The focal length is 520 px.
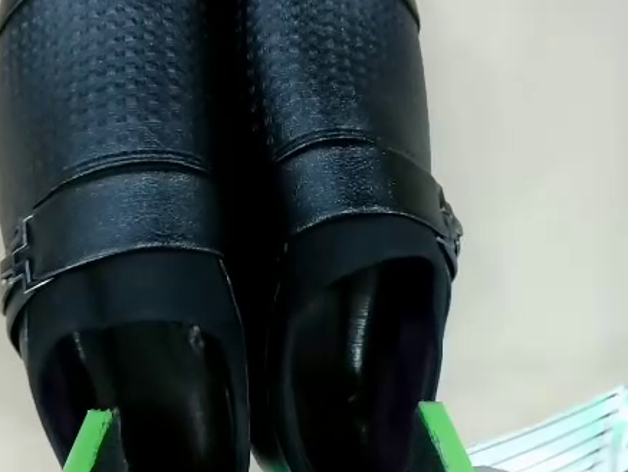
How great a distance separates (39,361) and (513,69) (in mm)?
252

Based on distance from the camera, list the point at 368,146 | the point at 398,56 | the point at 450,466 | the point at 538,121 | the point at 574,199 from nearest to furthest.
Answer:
the point at 450,466 → the point at 368,146 → the point at 398,56 → the point at 538,121 → the point at 574,199

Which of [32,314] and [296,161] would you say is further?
[296,161]

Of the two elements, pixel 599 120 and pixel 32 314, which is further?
pixel 599 120

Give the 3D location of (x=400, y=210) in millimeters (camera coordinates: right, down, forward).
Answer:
(24, -7, 143)

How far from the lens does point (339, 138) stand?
150 millimetres

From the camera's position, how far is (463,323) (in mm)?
279

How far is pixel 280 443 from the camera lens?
159 millimetres

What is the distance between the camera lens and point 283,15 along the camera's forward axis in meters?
0.161

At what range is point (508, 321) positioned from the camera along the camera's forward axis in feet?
0.954

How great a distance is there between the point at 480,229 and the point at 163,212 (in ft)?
0.624

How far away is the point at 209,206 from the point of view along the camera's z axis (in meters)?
0.135

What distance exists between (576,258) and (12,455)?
0.340 meters

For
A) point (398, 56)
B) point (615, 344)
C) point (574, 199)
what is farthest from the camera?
point (615, 344)

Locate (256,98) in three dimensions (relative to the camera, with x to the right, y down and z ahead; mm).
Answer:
(-18, -43, 160)

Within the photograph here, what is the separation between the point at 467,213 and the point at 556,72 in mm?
99

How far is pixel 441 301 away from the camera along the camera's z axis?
0.160m

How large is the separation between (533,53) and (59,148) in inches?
9.38

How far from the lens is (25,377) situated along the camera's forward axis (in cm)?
20.7

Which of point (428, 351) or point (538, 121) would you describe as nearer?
point (428, 351)

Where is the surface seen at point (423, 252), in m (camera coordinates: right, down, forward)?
(0.030, 0.004, 0.141)

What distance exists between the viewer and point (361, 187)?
142mm

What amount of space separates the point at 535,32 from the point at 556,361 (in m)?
0.207
